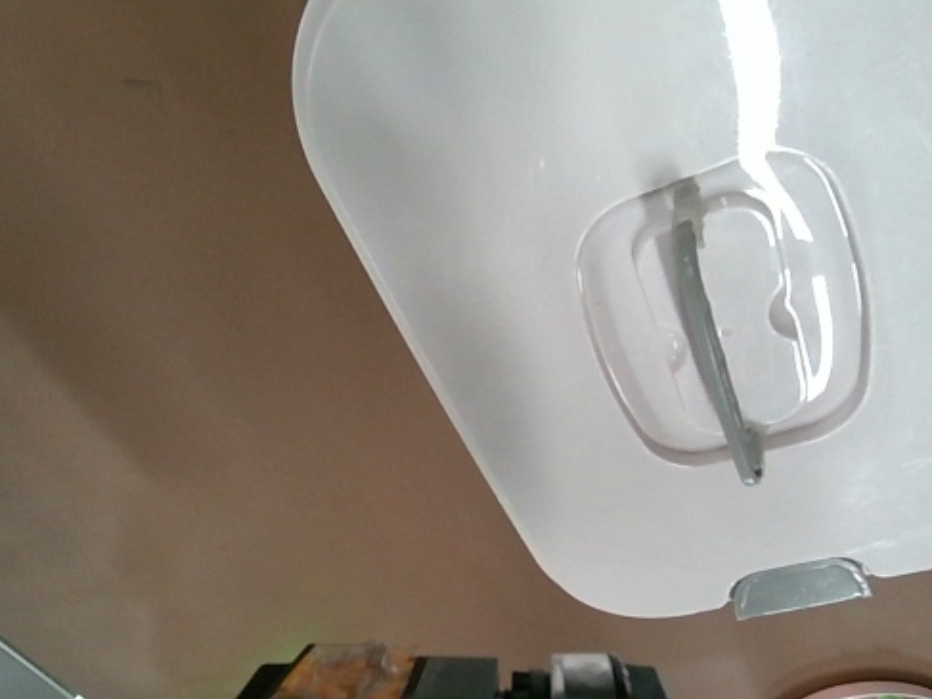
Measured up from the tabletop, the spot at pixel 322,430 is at 0.0 inches.
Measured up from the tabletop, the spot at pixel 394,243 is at 6.0 inches.
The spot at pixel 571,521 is 5.9 inches above the tabletop.
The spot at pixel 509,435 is 5.9 inches above the tabletop.
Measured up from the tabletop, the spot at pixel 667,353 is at 5.9 inches.
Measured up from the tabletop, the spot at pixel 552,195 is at 6.0 inches.
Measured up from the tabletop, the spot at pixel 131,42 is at 0.0 inches.
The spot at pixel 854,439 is 6.0 inches above the tabletop.
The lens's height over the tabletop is 15.7 inches.
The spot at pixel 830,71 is 6.0 inches above the tabletop.
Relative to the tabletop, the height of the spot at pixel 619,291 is 5.9 inches.
